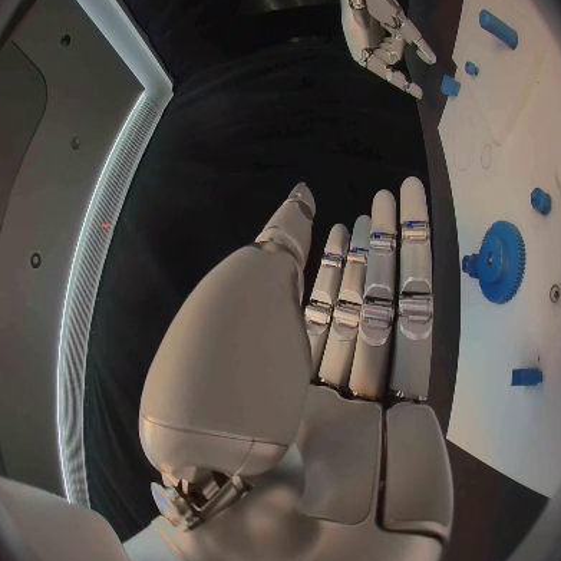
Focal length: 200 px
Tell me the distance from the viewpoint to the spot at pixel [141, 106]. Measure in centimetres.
102.8 cm

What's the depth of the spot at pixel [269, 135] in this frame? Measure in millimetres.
670 mm

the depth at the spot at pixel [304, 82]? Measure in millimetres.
661 mm

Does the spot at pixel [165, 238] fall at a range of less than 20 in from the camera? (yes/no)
no

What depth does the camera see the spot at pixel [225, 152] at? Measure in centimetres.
73.4 cm

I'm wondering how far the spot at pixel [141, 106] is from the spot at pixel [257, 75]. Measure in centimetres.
100.3 cm

